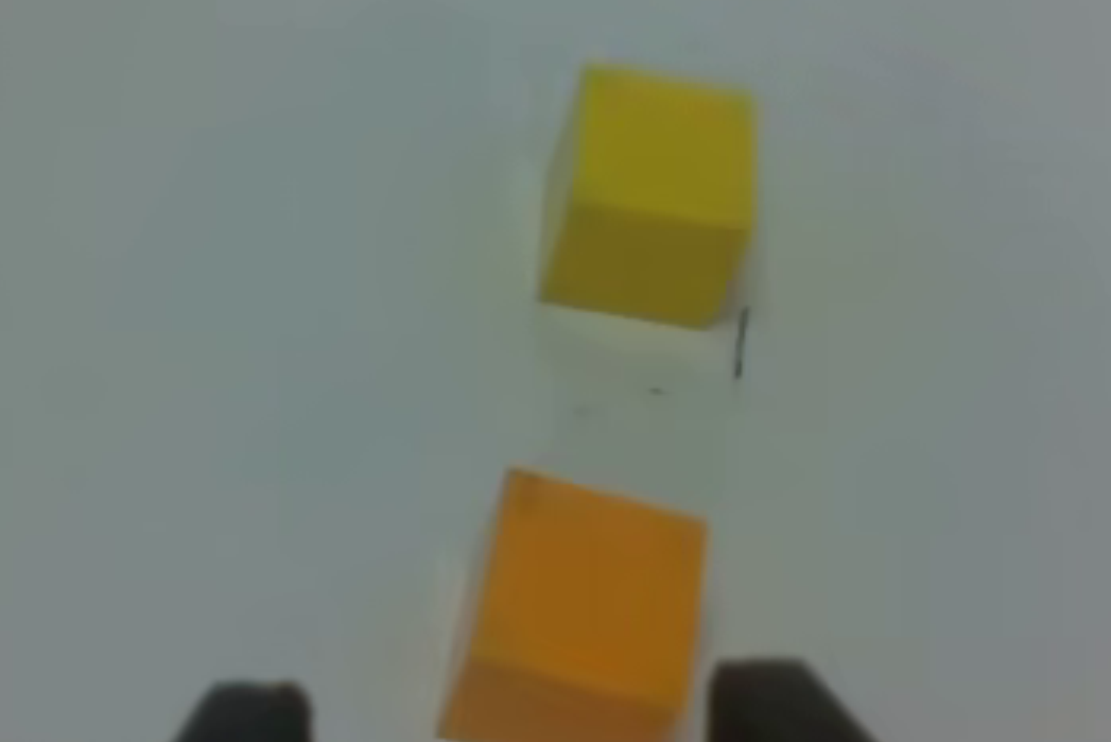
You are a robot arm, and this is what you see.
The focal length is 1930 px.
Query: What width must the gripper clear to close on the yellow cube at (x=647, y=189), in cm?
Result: approx. 4.5 centimetres
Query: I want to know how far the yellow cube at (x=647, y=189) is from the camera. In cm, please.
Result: approx. 41.8 centimetres
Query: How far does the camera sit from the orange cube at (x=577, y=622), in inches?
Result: approx. 14.0 inches
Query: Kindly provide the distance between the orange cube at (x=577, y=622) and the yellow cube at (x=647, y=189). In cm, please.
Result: approx. 10.6 centimetres
